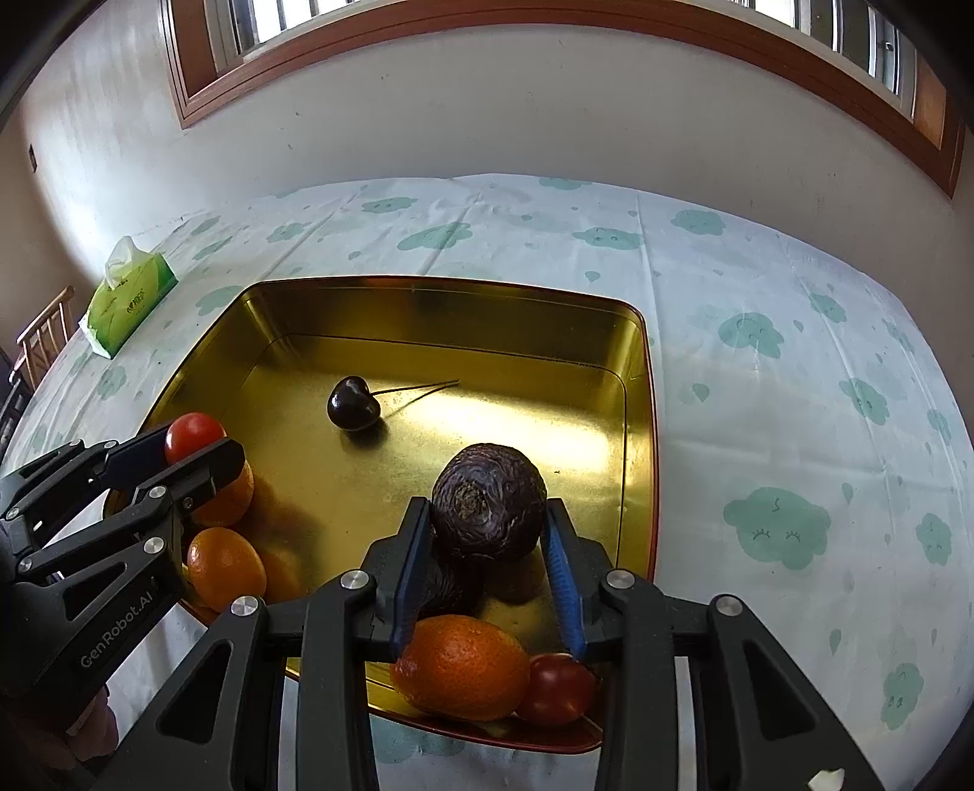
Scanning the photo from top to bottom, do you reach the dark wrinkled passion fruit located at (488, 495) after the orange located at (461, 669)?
No.
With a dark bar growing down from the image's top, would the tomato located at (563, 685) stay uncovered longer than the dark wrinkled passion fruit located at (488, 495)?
Yes.
